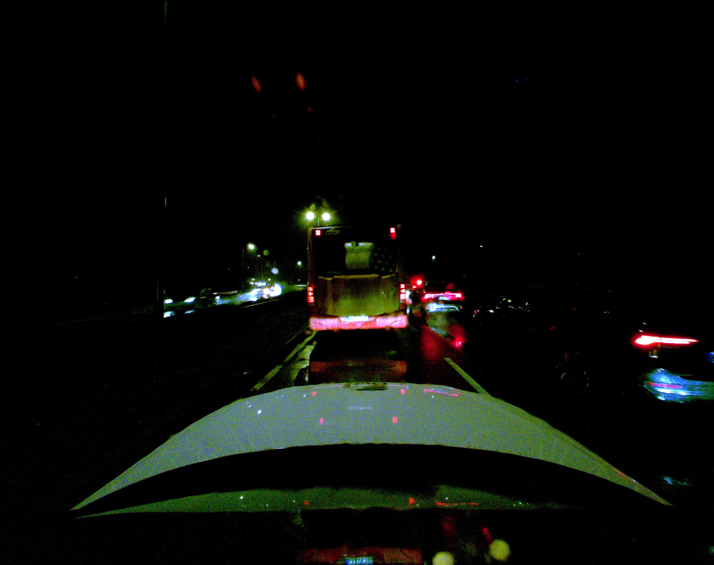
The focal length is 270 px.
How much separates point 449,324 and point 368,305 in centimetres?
410

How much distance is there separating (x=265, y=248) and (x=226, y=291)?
28979 millimetres

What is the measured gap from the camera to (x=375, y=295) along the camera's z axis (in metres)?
6.64

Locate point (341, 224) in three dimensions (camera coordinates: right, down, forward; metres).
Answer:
(-0.52, -1.39, 6.71)

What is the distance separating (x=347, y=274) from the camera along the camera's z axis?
6.66 m

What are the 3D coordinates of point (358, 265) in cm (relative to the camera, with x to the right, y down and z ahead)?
(-8, -37, 665)

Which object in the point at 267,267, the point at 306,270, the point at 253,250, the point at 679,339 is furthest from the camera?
the point at 267,267

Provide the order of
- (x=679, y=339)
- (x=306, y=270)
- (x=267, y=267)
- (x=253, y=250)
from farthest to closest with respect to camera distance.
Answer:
(x=267, y=267)
(x=253, y=250)
(x=306, y=270)
(x=679, y=339)

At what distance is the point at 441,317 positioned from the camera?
9.80 metres

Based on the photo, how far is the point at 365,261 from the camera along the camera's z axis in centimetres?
667

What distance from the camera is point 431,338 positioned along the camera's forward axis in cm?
716

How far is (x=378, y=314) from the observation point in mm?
6654

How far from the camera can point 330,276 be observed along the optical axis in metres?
7.09

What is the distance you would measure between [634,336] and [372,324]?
4632mm

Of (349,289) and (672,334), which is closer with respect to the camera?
(672,334)

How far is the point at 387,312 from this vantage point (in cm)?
667

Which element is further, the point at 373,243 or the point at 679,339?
the point at 373,243

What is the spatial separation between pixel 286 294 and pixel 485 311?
12.7m

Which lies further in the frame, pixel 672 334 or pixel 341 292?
pixel 341 292

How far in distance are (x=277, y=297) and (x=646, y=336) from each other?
41.5ft

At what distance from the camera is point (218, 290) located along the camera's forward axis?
111 ft

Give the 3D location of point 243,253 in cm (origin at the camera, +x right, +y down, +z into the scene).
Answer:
(-2425, -556, 5460)

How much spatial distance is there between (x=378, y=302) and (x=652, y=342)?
15.3 feet
